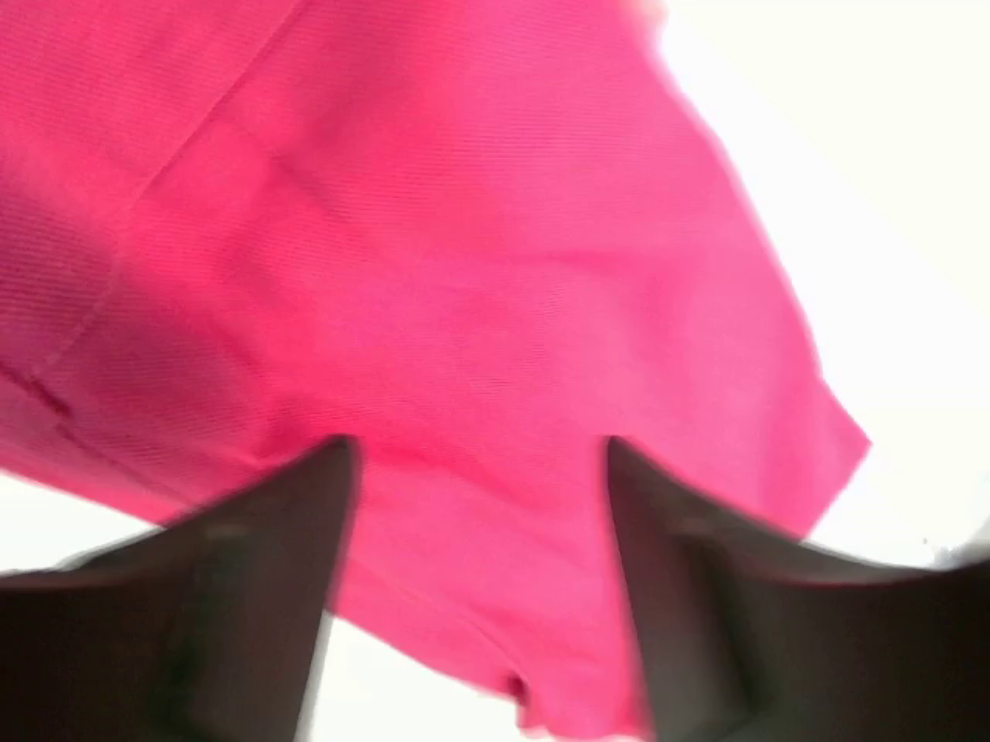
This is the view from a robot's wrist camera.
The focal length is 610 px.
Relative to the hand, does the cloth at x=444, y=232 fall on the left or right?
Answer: left
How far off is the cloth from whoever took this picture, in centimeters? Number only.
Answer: 19.7
